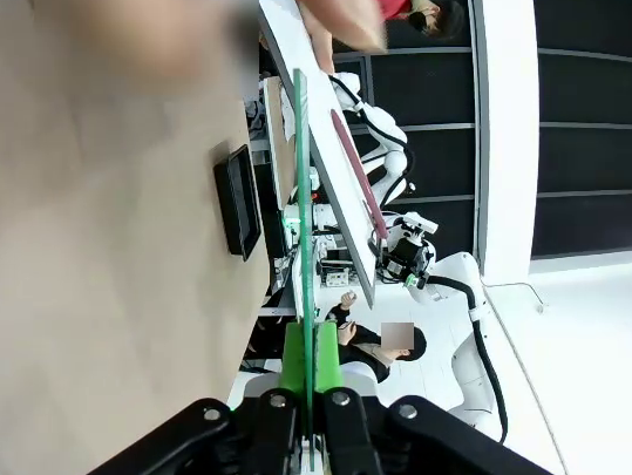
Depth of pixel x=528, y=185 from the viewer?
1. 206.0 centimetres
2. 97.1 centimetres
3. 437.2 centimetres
3
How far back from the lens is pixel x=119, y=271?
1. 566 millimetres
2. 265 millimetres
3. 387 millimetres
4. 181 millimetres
3
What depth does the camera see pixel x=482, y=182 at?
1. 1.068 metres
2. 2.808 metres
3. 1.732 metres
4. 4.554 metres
4
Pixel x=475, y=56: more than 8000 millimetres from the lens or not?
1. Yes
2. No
2
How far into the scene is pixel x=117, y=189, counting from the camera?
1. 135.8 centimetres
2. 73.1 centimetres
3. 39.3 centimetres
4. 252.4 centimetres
3
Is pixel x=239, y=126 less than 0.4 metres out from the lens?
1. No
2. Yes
1
